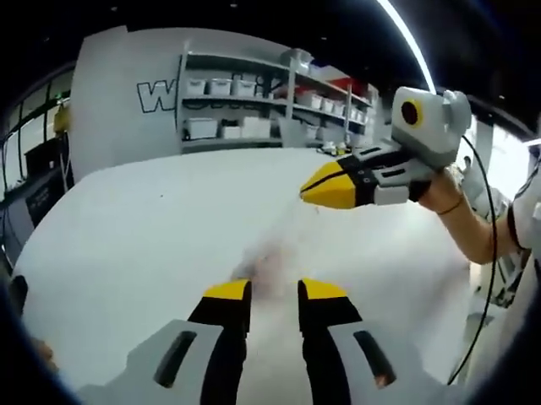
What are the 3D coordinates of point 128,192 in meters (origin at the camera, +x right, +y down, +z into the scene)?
(-0.421, -0.028, 0.384)

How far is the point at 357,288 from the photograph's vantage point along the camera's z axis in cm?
19.4

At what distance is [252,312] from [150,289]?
0.413 feet

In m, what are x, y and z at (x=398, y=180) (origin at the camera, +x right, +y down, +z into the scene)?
(0.115, -0.021, 0.136)

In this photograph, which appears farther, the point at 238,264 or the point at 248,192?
the point at 248,192

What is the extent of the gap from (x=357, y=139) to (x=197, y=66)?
10.167 ft

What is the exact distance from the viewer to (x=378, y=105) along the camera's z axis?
3.047 metres

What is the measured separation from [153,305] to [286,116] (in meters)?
2.284

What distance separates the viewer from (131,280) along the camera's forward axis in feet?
0.515

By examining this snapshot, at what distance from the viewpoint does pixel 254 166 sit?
2.302 ft

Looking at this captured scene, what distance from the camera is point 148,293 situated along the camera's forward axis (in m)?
0.150

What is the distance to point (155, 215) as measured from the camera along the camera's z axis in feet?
0.998

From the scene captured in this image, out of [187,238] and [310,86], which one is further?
[310,86]

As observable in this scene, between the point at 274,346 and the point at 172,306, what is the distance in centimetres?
11.5

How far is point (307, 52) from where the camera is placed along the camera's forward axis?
177.5 centimetres

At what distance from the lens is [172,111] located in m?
1.633

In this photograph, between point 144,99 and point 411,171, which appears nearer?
point 411,171

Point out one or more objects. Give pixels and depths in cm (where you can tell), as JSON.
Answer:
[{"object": "clear bag", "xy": [272, 263]}, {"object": "counter", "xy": [152, 228], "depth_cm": 26.5}]
